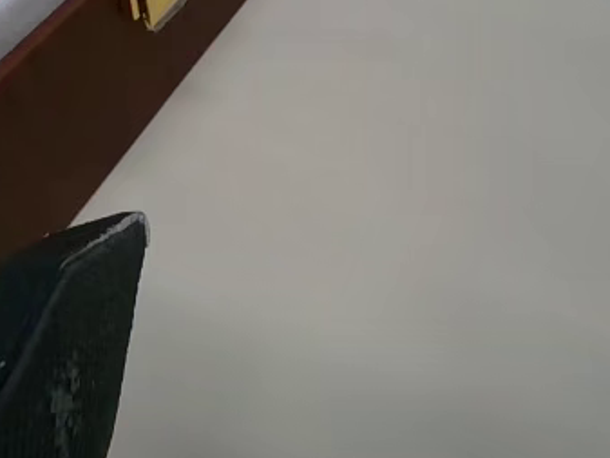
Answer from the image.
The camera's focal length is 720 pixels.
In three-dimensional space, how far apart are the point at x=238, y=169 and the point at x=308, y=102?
3.2 centimeters.
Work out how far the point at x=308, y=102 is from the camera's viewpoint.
20.3 centimeters.
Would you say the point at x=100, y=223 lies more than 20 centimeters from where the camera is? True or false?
False.
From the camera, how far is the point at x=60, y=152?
15.8 centimeters.
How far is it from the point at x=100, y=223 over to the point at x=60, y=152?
7.3 centimeters.
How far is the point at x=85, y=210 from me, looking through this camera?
17.6 centimeters.
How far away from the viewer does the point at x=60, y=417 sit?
7.0 centimeters.
